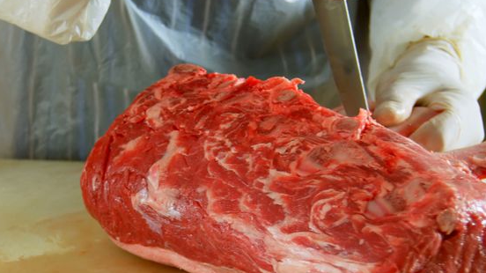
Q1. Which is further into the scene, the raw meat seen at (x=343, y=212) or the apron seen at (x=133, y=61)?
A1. apron

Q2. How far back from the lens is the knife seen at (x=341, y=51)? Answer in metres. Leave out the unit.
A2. 0.985

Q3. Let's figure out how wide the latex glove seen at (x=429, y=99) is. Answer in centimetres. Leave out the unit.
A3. 9.0

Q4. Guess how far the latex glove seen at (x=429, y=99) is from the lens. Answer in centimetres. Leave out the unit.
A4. 104.7

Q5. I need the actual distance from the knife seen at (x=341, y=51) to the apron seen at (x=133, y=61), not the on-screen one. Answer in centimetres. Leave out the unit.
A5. 27.9

